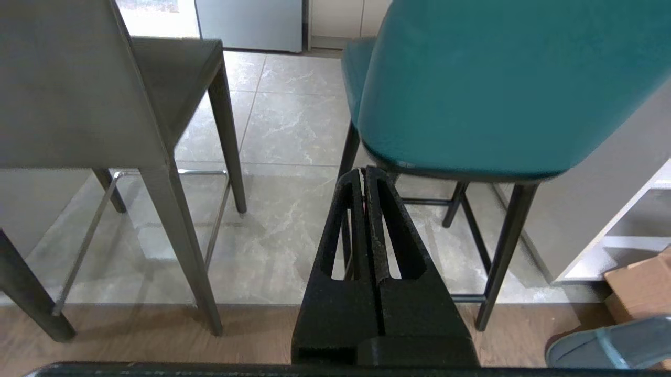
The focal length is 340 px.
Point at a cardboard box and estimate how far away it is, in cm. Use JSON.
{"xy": [639, 300], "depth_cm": 83.2}
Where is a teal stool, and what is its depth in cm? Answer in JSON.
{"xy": [495, 84], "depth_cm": 39.1}
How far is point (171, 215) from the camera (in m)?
0.565
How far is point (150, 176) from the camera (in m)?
0.508
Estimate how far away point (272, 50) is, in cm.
219.0
